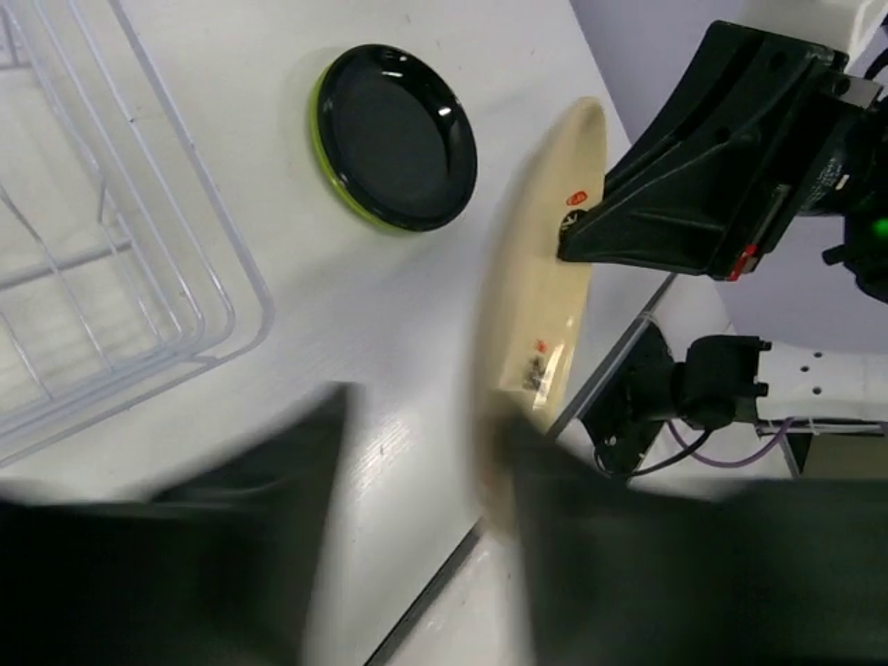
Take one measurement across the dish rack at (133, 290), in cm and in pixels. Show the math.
Actual span ≈ 23.1 cm
Edges: (136, 32), (136, 403)
Span in pixels = 403 − 32 = 371 px
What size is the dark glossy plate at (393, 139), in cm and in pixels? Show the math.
Actual span ≈ 15.2 cm
Edges: (338, 57), (447, 221)
Span in pixels = √((447 − 338)² + (221 − 57)²) = 197 px
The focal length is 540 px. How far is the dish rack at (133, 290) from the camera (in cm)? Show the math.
Depth = focal length × actual span ÷ span in pixels = 540 × 23.1 ÷ 371 = 33.6 cm
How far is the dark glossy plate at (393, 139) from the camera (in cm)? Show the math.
Depth = focal length × actual span ÷ span in pixels = 540 × 15.2 ÷ 197 = 41.7 cm
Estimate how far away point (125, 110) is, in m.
0.325
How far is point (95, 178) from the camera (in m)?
0.311
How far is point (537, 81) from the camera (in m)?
0.594
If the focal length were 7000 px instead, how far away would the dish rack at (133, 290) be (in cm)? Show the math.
Depth = focal length × actual span ÷ span in pixels = 7000 × 23.1 ÷ 371 = 435.8 cm
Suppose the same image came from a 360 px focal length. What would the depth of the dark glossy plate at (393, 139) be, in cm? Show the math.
Depth = focal length × actual span ÷ span in pixels = 360 × 15.2 ÷ 197 = 27.8 cm
